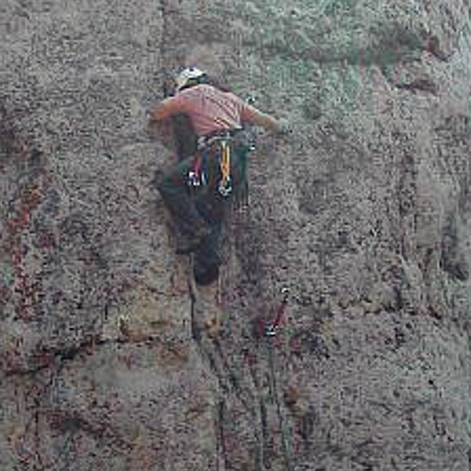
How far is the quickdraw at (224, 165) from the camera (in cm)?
864.1
